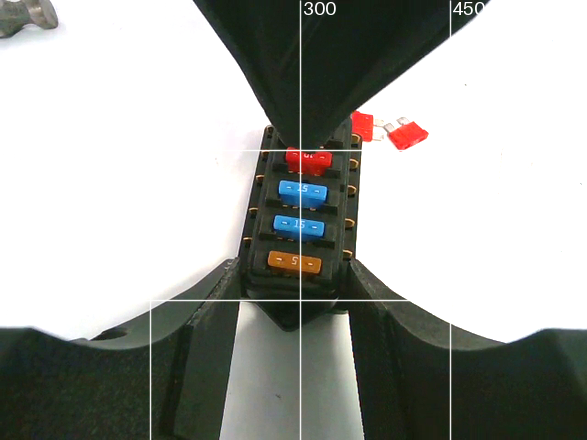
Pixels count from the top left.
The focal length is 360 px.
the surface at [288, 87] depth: 96 millimetres
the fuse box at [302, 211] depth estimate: 144 millimetres
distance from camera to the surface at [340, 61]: 84 millimetres
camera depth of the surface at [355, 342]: 118 millimetres
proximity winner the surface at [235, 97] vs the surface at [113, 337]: the surface at [113, 337]
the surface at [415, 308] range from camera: 90 millimetres
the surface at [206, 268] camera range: 165 millimetres
